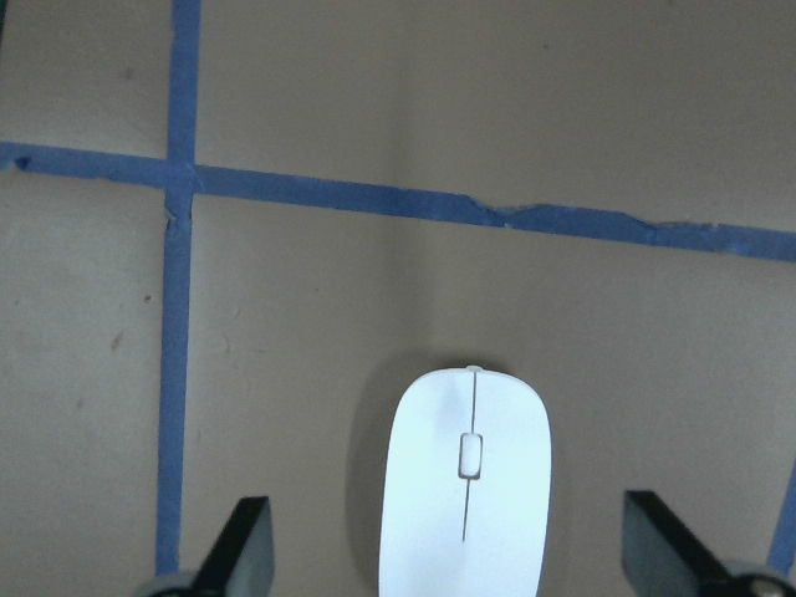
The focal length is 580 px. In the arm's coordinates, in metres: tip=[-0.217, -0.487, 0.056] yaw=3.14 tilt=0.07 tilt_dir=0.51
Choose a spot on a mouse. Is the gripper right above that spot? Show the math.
Mouse: at (468, 453)
Where the gripper would land: (441, 450)
Error right in the picture: about 0.009 m
Error up in the picture: about -0.001 m
Picture right, in the arm's axes = (cos(yaw), sin(yaw)) = (cos(3.14), sin(3.14)) = (-1.000, 0.002)
Picture up, in the arm's axes = (-sin(yaw), cos(yaw)) = (-0.002, -1.000)
Move = error right * picture right + error up * picture up = 0.009 * (-1.000, 0.002) + (-0.001) * (-0.002, -1.000) = (-0.009, 0.001) m
Goal = tip + move = (-0.217, -0.487) + (-0.009, 0.001) = (-0.226, -0.486) m
Distance to move = sqrt((-0.009)^2 + 0.001^2) = 0.009 m
Lined up (within 0.02 m)? 0.009 < 0.02, so yes
